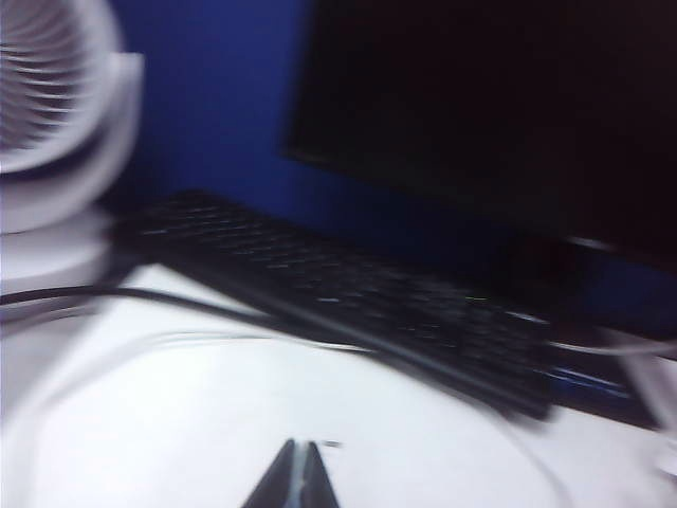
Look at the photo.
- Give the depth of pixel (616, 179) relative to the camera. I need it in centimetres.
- roughly 44 centimetres
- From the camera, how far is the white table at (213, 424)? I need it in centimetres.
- roughly 32 centimetres
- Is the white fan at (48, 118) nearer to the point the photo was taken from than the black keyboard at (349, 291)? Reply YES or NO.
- YES
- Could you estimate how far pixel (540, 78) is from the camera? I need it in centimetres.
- roughly 41 centimetres
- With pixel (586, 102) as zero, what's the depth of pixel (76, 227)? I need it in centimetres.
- roughly 6 centimetres
